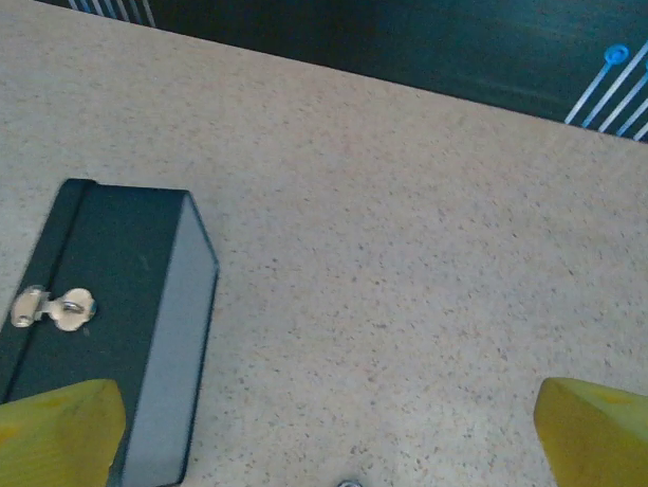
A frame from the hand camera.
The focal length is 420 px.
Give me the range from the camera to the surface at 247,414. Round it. 31cm, roughly.
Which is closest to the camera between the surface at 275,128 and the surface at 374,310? The surface at 374,310.
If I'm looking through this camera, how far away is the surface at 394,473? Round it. 29cm or so.
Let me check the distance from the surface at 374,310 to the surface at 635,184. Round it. Just about 31cm.
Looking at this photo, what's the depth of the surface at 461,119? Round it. I'd estimate 45cm.
